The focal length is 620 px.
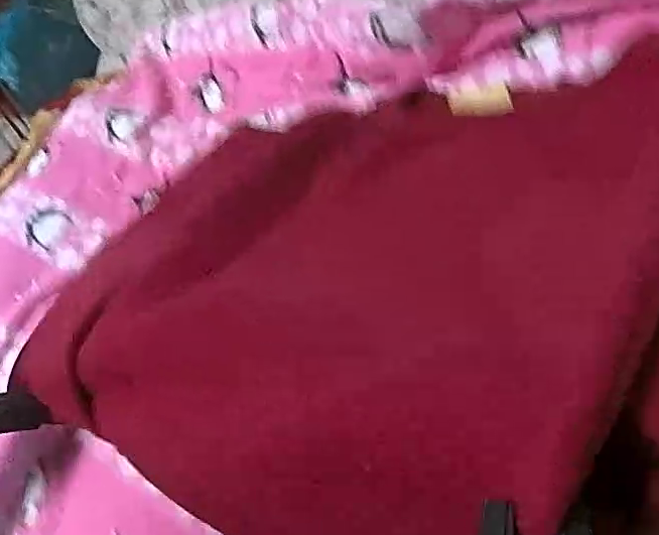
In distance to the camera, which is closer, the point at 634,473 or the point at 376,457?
the point at 634,473

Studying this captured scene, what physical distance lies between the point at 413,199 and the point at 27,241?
20.04 inches

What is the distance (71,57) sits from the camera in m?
1.09

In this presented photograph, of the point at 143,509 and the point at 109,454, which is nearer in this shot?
the point at 143,509

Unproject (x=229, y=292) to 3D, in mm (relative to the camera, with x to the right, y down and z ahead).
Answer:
(-44, 10, 271)

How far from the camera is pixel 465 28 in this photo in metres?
0.41

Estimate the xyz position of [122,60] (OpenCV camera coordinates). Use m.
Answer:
(-0.347, -0.329, 0.924)

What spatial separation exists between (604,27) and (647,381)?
300mm

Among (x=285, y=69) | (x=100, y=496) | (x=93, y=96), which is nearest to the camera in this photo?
(x=100, y=496)

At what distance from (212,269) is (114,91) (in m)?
0.51

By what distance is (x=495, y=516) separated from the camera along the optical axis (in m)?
0.11

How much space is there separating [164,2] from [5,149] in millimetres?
916

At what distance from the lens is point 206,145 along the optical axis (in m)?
0.62

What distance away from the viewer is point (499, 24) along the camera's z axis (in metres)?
0.40

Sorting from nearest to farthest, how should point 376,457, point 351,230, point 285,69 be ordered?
point 376,457 → point 351,230 → point 285,69

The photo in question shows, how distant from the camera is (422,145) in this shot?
277mm

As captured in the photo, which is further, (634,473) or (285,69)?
(285,69)

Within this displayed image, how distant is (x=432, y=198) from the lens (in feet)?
0.77

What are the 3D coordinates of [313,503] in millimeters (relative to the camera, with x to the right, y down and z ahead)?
(-6, 63, 160)

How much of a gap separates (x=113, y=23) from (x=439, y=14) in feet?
2.15

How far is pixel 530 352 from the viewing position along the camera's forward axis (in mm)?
146

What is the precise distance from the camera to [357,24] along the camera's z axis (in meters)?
0.46

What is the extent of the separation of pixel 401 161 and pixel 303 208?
4.8 centimetres
